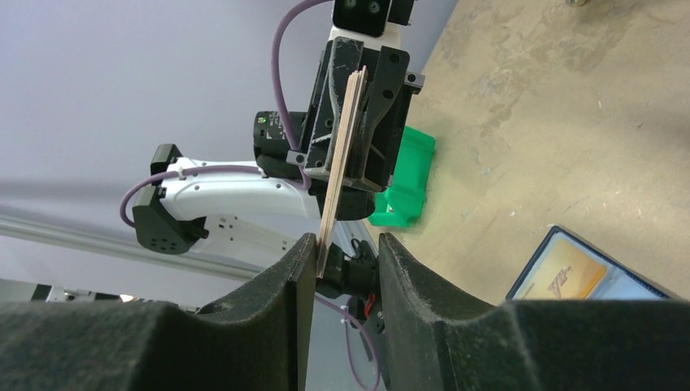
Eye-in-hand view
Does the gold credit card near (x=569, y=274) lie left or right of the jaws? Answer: right
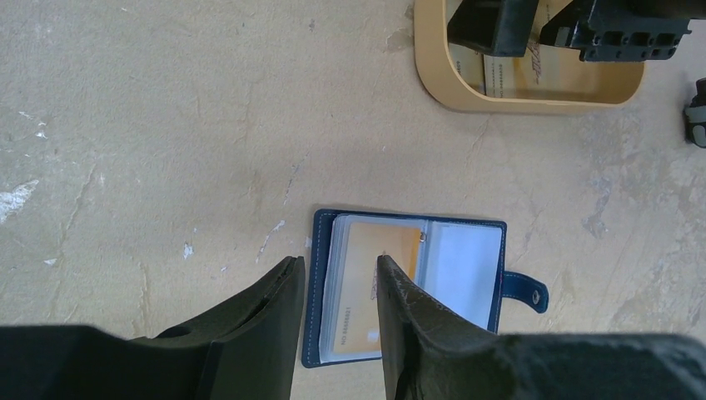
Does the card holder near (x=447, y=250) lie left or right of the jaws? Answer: right
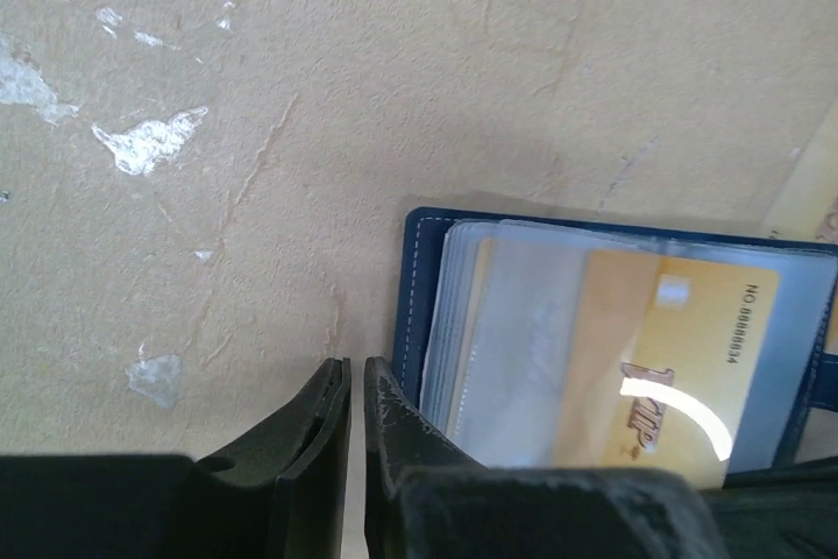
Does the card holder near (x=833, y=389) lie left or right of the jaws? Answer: right
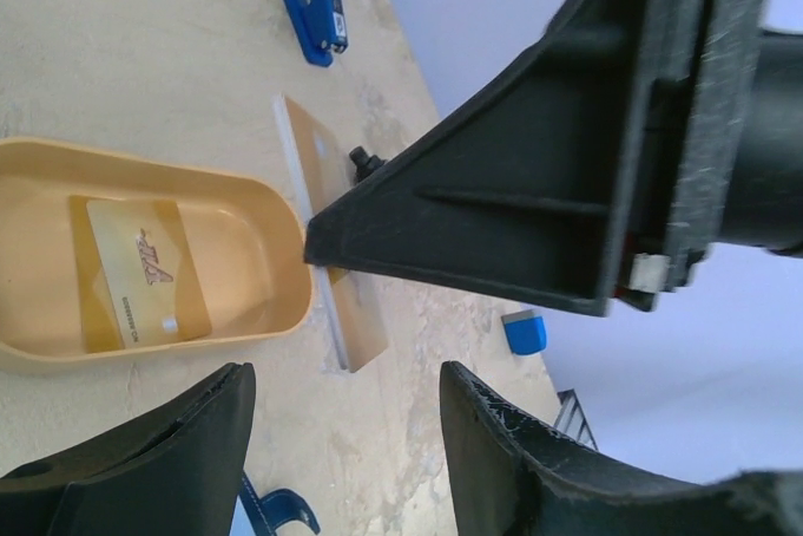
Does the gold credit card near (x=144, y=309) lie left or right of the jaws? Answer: left
